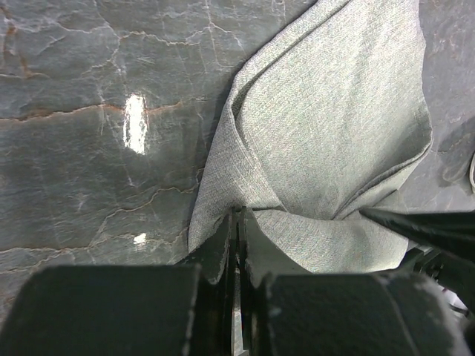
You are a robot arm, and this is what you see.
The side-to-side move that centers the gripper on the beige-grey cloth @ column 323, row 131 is 5.8 cm right.
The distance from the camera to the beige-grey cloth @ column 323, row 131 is 19.7 cm.
